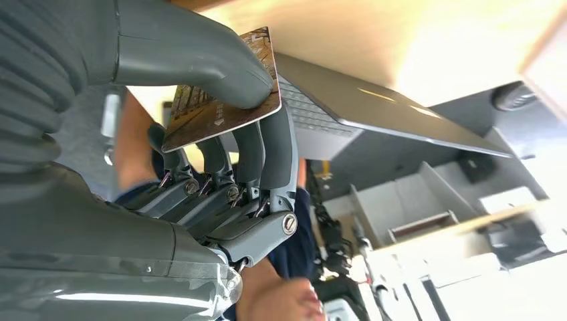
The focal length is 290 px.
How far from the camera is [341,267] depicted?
195.0 centimetres

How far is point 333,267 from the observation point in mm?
1958

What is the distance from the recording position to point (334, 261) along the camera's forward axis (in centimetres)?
196.3

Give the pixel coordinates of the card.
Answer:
(208, 116)
